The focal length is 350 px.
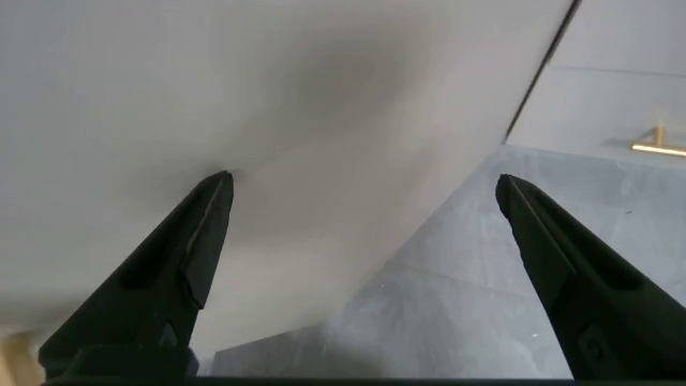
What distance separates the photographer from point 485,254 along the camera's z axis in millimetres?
620

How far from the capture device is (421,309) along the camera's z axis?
2.031 feet

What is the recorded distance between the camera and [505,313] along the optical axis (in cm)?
58.7

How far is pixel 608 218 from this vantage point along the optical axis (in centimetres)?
59.2

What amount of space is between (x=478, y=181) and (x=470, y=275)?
0.170 m

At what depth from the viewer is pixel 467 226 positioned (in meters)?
0.640

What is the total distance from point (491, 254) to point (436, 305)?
131 mm

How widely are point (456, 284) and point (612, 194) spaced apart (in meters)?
0.308

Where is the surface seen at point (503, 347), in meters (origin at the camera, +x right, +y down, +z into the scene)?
(0.262, 0.253, 0.569)

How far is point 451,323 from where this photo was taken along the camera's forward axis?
1.969 ft

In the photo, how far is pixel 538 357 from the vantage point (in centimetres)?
55.3

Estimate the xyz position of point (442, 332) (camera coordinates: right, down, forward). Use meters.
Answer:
(0.171, 0.240, 0.599)

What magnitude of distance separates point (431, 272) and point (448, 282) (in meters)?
0.033

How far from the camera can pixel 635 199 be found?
1.930 feet

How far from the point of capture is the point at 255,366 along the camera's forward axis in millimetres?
676

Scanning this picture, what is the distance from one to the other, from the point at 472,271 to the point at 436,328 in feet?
0.381

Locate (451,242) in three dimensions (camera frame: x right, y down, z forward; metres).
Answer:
(0.199, 0.092, 0.639)

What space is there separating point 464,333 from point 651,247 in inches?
13.03
